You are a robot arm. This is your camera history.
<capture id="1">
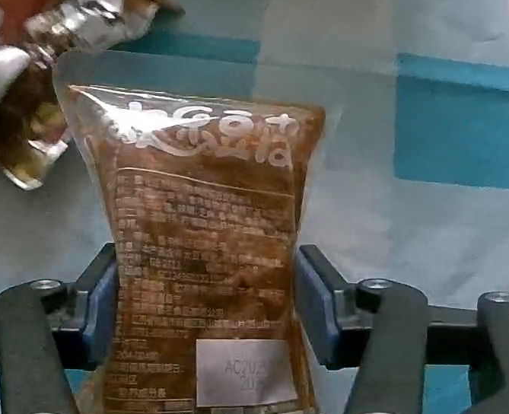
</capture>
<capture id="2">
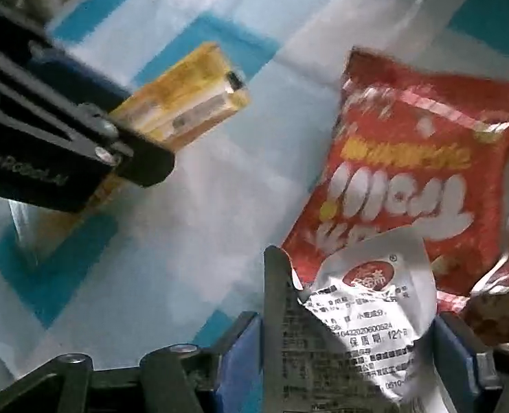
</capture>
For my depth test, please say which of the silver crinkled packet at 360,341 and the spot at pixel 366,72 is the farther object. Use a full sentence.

Between the silver crinkled packet at 360,341 and the spot at pixel 366,72, the object deeper in the scene is the spot at pixel 366,72.

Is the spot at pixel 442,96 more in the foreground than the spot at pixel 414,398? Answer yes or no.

No

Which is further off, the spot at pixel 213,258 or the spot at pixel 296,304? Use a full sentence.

Of the spot at pixel 213,258 and the spot at pixel 296,304, the one sitting further away is the spot at pixel 213,258.

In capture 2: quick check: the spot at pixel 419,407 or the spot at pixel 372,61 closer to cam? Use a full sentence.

Checking the spot at pixel 419,407 against the spot at pixel 372,61, the one with less depth is the spot at pixel 419,407.

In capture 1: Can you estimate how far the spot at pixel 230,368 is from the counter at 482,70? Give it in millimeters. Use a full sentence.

The actual distance between the counter at 482,70 and the spot at pixel 230,368 is close to 162 millimetres.

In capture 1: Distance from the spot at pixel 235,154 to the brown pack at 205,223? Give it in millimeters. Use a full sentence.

In the real scene, the brown pack at 205,223 and the spot at pixel 235,154 are separated by 19 millimetres, point to point.

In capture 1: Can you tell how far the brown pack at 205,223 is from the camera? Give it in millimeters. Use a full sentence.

From the lens, the brown pack at 205,223 is about 133 millimetres away.

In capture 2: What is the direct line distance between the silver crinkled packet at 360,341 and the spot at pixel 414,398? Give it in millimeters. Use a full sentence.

The silver crinkled packet at 360,341 and the spot at pixel 414,398 sit about 20 millimetres from each other.

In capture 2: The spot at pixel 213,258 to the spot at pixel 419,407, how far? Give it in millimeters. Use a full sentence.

Going straight from the spot at pixel 213,258 to the spot at pixel 419,407 covers 105 millimetres.

